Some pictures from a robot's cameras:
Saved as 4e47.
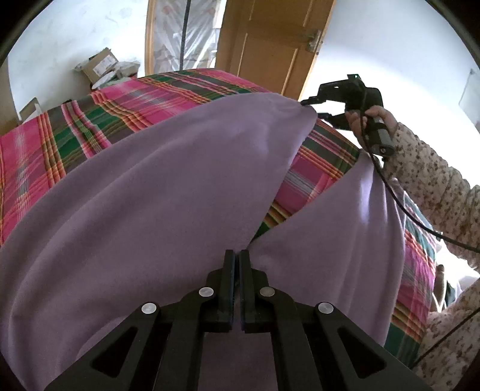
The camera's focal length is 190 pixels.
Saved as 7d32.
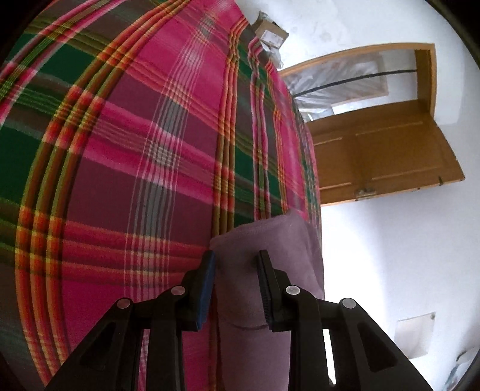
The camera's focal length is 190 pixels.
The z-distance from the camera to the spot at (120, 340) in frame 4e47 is 1.7 inches.
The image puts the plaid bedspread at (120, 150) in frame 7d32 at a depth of 3.8 inches.
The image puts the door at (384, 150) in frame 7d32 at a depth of 46.6 inches.
